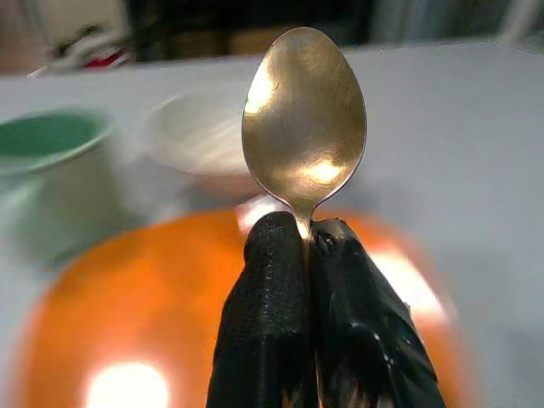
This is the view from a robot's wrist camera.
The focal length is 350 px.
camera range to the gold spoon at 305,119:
11 centimetres
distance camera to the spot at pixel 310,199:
11 centimetres
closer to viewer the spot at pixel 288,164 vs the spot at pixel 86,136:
The spot at pixel 288,164
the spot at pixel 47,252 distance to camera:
22 centimetres
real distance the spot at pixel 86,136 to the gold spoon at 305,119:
19 centimetres
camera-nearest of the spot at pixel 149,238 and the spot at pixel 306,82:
The spot at pixel 306,82
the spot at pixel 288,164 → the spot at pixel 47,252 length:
19 centimetres
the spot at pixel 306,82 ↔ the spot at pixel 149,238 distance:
18 centimetres
